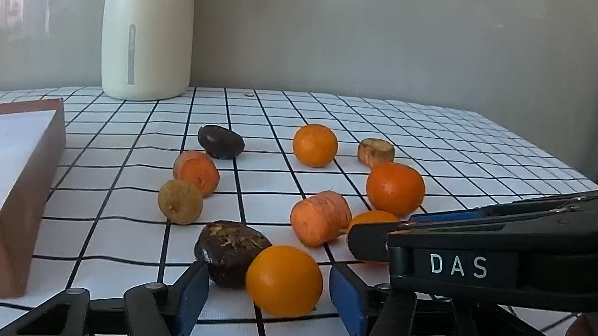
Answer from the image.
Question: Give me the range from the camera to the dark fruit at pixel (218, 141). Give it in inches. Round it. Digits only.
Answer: 12

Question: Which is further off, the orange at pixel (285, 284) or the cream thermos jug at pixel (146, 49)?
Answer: cream thermos jug

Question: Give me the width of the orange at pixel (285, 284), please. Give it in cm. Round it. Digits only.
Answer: 3

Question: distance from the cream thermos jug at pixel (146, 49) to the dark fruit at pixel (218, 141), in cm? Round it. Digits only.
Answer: 22

